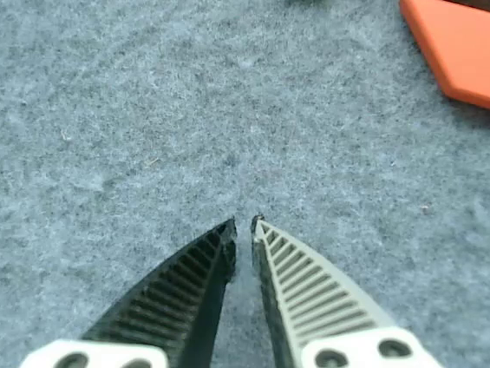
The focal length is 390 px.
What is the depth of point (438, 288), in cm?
12.0
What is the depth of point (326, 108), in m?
0.13
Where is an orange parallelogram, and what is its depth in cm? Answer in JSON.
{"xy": [476, 51], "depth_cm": 11.3}
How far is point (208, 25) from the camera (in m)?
0.14
